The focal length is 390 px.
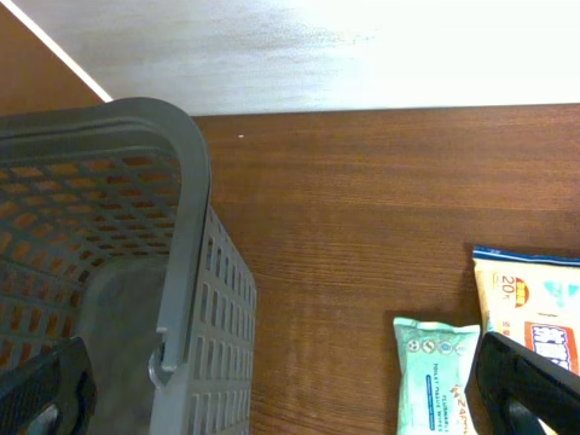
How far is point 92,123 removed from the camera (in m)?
0.269

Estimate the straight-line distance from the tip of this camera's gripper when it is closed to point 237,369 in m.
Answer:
0.291

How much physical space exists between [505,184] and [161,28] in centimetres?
46.6

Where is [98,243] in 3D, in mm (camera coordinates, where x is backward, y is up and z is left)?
(-470, -31, 231)

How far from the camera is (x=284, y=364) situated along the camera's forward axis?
0.453m

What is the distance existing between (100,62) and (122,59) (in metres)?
0.037

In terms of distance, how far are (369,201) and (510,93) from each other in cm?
22.9

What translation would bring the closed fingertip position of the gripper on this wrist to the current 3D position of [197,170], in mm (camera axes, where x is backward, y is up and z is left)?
(-134, 61, 52)

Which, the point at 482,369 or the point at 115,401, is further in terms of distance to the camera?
the point at 115,401

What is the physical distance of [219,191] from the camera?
0.568 metres

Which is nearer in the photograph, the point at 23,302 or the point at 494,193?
the point at 23,302

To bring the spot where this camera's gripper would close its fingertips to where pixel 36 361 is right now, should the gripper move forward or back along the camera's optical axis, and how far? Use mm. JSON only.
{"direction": "back", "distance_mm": 19}

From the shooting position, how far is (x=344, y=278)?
0.478 metres

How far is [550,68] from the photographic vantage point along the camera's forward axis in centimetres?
46.0

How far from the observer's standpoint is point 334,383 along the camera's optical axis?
0.433 m

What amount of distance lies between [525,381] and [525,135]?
0.510m

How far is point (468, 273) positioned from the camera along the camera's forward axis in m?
0.449

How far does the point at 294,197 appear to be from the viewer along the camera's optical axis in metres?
0.536

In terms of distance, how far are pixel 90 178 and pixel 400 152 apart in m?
0.378

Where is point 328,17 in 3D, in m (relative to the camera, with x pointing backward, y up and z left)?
(-0.437, 0.224, -0.043)

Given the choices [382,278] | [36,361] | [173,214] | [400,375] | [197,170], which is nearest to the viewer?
[36,361]

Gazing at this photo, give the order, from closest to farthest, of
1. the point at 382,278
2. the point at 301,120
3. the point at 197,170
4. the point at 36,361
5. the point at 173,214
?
the point at 36,361 < the point at 197,170 < the point at 173,214 < the point at 382,278 < the point at 301,120

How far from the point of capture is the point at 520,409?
0.261ft

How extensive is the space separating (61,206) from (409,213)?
0.391 meters

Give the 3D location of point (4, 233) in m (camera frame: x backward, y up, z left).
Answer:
(-0.392, -0.017, 0.290)

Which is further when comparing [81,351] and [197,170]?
[197,170]

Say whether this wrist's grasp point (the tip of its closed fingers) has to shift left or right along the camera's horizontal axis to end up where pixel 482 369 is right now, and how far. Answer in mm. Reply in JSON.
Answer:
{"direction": "right", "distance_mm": 47}
